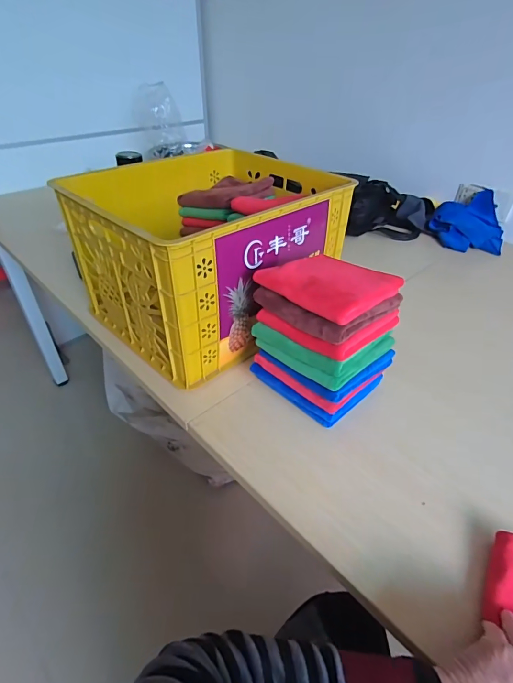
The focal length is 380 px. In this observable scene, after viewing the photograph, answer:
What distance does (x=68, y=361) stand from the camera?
2049mm

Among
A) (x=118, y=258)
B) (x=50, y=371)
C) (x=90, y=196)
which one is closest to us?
(x=118, y=258)

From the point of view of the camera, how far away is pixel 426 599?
17.14 inches

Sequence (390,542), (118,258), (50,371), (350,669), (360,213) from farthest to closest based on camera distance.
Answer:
(50,371) > (360,213) > (118,258) > (390,542) > (350,669)

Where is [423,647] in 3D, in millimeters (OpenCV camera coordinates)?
(174, 319, 393)

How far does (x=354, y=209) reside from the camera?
4.645 feet

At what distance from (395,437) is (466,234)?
1.002m

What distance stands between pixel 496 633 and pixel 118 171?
3.172ft

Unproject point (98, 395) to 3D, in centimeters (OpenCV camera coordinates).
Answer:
(-82.5, 28.2, 200.3)

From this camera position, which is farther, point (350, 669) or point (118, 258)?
point (118, 258)

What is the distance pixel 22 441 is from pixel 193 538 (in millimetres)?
1123

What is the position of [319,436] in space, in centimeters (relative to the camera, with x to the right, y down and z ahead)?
(10.7, 16.1, 64.1)

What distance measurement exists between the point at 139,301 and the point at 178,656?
0.515 meters

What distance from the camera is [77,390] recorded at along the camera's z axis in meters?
1.991

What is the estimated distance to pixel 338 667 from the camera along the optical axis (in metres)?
0.312

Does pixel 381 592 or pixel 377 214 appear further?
pixel 377 214

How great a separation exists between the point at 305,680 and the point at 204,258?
495 mm

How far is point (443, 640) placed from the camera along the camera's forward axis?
39.9cm

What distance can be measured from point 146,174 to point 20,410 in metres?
1.627

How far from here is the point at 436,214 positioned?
4.516 ft

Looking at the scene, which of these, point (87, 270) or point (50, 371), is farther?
point (50, 371)

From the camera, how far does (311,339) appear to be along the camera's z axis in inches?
22.04

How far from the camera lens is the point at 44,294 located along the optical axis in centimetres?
203.6
